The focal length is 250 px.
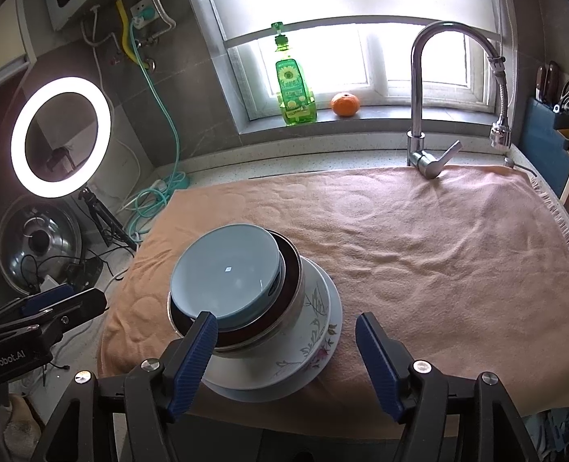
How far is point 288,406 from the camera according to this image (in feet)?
0.754

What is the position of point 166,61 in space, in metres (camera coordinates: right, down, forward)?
(-0.318, -0.469, 0.515)

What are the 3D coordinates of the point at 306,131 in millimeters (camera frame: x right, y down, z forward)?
(58, -266, 629)

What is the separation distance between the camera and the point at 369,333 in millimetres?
93

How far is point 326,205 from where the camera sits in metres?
0.432

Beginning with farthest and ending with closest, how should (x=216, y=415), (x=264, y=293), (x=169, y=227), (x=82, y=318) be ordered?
(x=169, y=227)
(x=216, y=415)
(x=264, y=293)
(x=82, y=318)

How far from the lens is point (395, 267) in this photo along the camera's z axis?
1.034 ft

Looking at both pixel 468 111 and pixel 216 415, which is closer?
pixel 216 415

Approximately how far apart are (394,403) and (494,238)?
1.247 ft

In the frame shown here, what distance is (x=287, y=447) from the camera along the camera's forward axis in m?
0.732

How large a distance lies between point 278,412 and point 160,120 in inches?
31.19

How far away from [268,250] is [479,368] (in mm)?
276

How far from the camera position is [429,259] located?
1.007 ft

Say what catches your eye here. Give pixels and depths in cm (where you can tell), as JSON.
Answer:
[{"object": "pot lid", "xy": [39, 244]}, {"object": "peach towel", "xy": [426, 252], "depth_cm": 31.7}, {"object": "white floral plate", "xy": [317, 334], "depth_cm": 23.8}, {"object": "orange", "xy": [345, 104], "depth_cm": 56.6}, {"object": "pale blue bowl", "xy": [227, 273], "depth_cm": 23.0}, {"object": "green bottle", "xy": [294, 86], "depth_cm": 54.0}]

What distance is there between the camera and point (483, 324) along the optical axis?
222mm

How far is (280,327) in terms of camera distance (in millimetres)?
195

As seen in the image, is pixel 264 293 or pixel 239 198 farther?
pixel 239 198

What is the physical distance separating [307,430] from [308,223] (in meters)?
0.305
